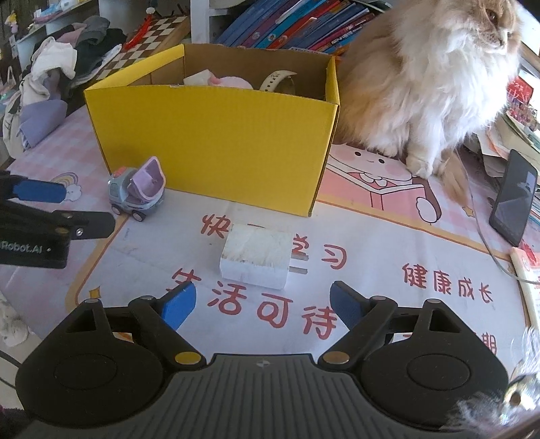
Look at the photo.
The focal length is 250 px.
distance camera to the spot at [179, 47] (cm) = 30.2
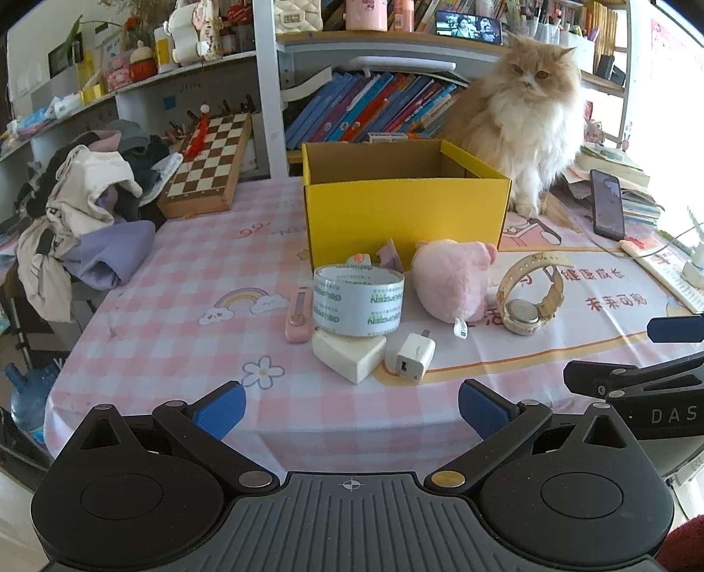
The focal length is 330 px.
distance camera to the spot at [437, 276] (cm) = 29.1
